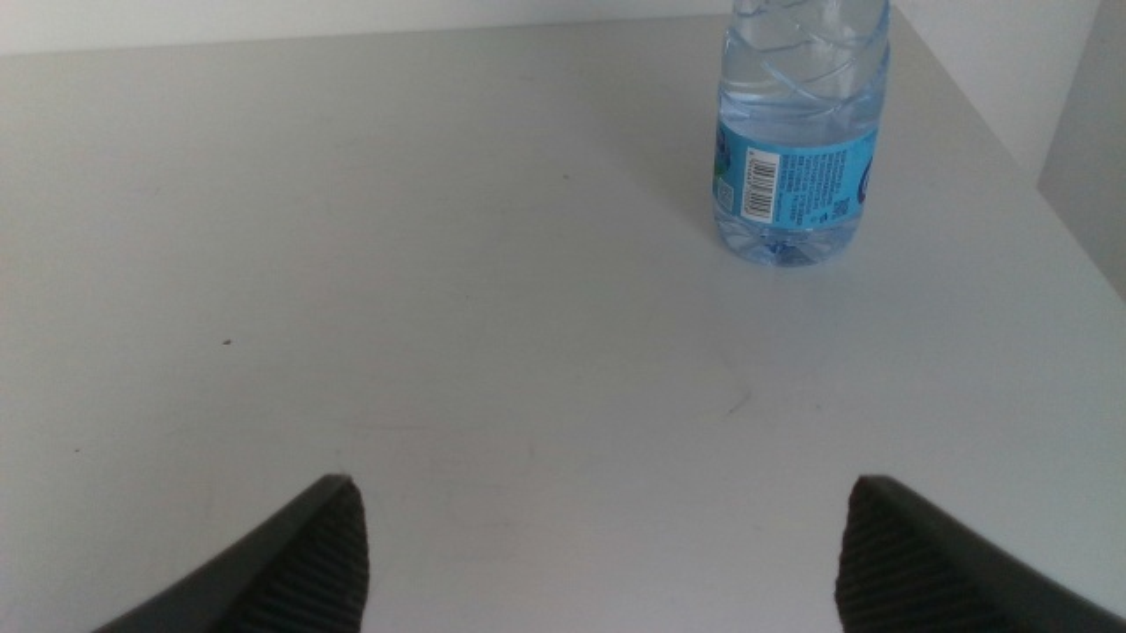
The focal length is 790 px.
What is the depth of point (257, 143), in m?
0.477
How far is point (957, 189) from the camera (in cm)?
39.1
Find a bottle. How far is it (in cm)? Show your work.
Location: (803, 78)
Edge pixels: (719, 125), (875, 136)
Apparent size = sqrt((875 - 719)^2 + (136 - 125)^2) = 156 px
Actual size: about 6.0 cm
Distance from the camera = focal length * actual size / apparent size = 790 * 6.0 / 156 = 30.4 cm
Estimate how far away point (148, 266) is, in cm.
38.6
